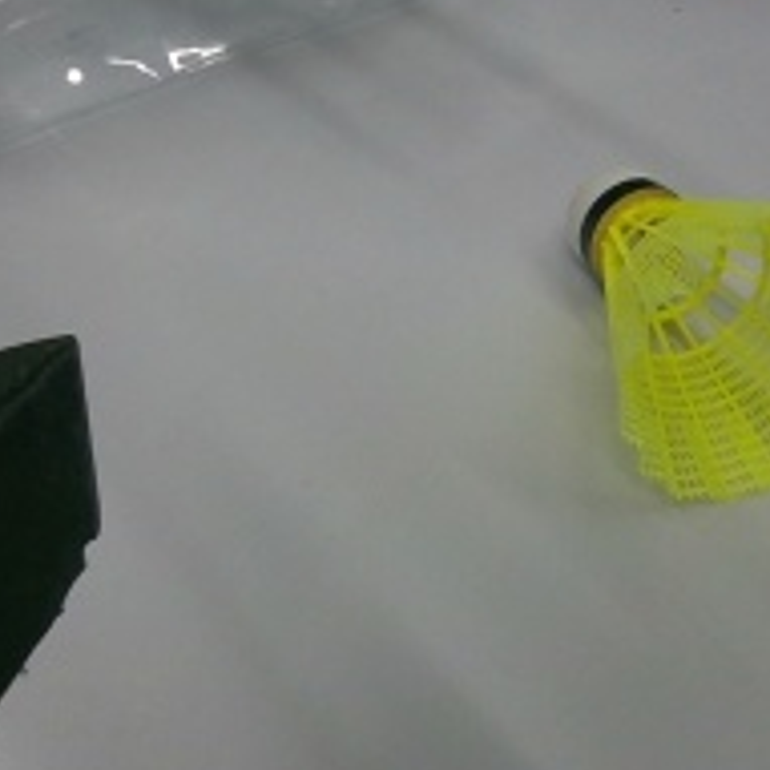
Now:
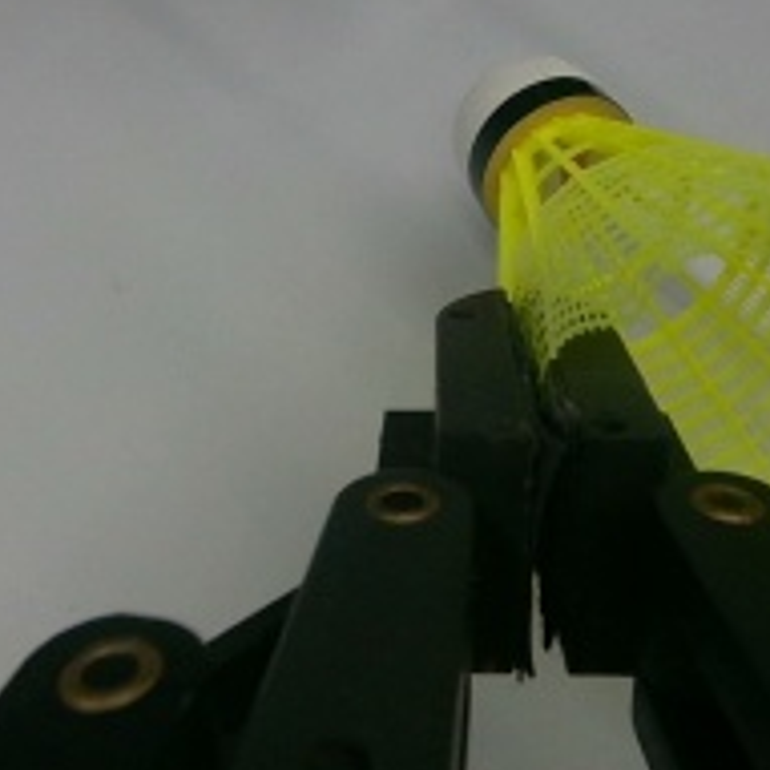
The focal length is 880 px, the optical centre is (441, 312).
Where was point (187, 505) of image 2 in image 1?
[383, 428]
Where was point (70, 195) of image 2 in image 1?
[291, 238]
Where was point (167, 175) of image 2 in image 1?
[356, 226]
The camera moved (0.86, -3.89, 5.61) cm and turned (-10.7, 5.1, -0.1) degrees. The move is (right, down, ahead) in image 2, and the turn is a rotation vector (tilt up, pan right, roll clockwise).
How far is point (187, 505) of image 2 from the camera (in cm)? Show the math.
Same point in image 1: (383, 428)
Lens distortion: small
Corrected for the turn = (383, 428) rotated by (10.7, -5.1, 0.1) degrees = (304, 263)
Shift in y = 263 - 505 = -242 px
Pixels from centre = 263 - 312 = -49 px
Depth = (focal length * move down - pixels from centre * move ahead) / shift = (880 * (-3.89) - (-49) * 5.61) / (-242) = (-3423.2 - (-274.89)) / (-242) = -3148.31 / (-242) = 13.0 cm
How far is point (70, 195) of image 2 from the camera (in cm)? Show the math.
Same point in image 1: (291, 238)
Lens distortion: small
Corrected for the turn = (291, 238) rotated by (10.7, -5.1, 0.1) degrees = (202, 64)
Shift in x = 202 - 70 = 132 px
Pixels from centre = 202 - 441 = -239 px
Depth = (focal length * move right - pixels from centre * move ahead) / shift = (880 * 0.86 - (-239) * 5.61) / 132 = (756.8 - (-1340.79)) / 132 = 2097.59 / 132 = 15.9 cm
